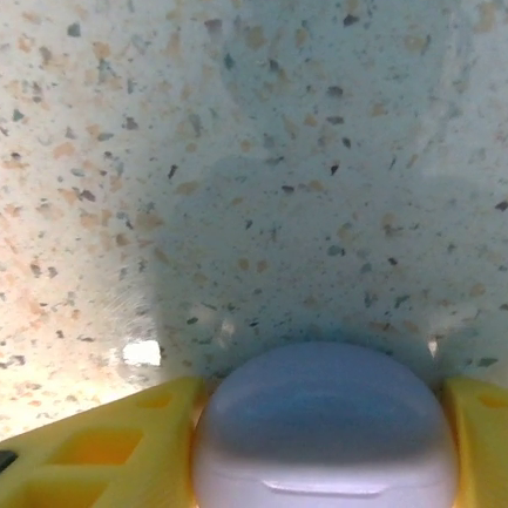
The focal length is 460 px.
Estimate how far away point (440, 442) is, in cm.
7.6
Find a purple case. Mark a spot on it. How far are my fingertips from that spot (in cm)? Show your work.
Where the fingertips would meet: pixel (324, 401), depth ≈ 9.3 cm
Purple case: pixel (326, 439), depth ≈ 7.2 cm
Ahead = object depth − fingertip depth = 7.2 − 9.3 = -2.1 cm
Right of the fingertips ≈ 0.0 cm
Down from the fingertips ≈ -0.2 cm
Straight-line distance = √(ahead² + right² + down²) = √((-2.1)² + 0.0² + (-0.2)²) = 2.1 cm
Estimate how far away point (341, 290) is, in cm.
8.5
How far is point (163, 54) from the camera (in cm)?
7.1
